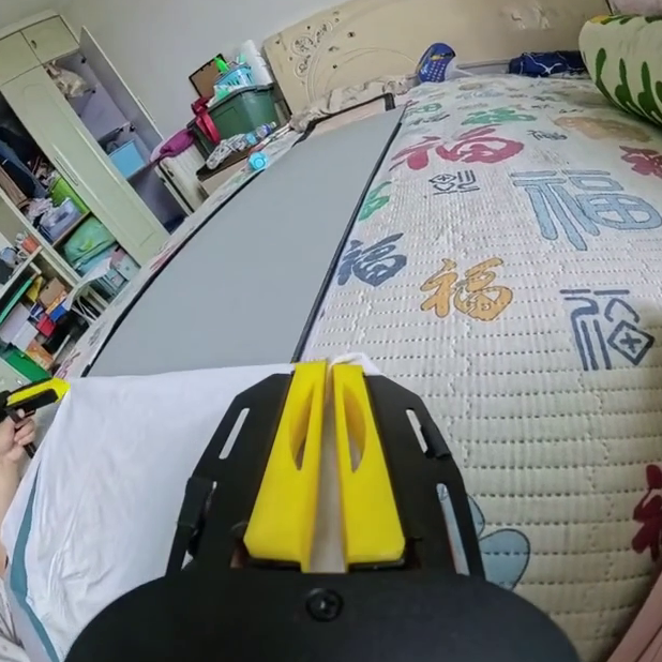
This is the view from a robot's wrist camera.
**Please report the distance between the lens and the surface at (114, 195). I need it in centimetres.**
I'd estimate 208.5 centimetres.

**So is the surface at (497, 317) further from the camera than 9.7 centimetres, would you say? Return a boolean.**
true

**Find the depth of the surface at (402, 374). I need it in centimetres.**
Maybe 19.6 centimetres.

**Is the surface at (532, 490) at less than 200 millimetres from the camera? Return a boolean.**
true

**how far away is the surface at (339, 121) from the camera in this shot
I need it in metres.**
1.202 metres, roughly.

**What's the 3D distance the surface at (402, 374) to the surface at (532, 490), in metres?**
It's about 0.106 metres.

